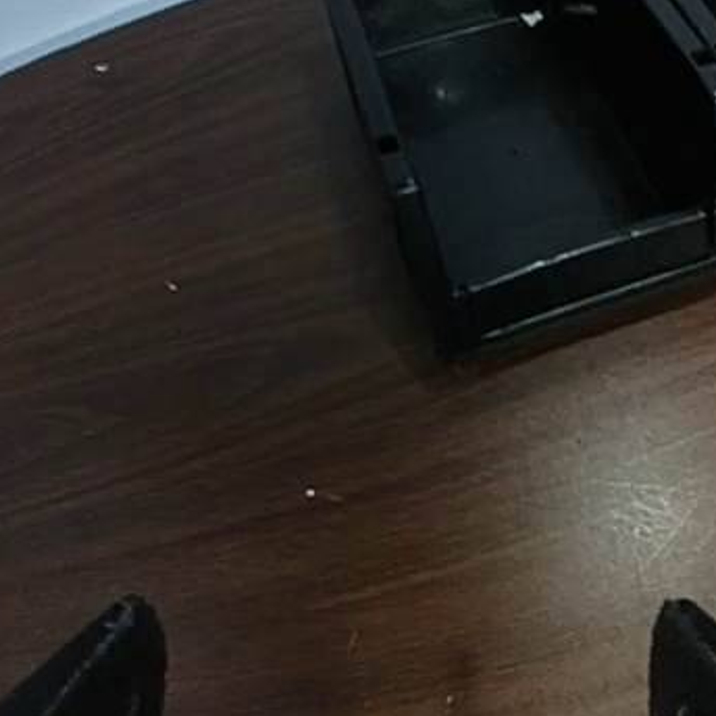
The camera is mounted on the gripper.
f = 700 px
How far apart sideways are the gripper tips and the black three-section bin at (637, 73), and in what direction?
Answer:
right 9.2 cm
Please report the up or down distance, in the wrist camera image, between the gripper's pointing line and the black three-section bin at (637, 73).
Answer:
up 5.5 cm
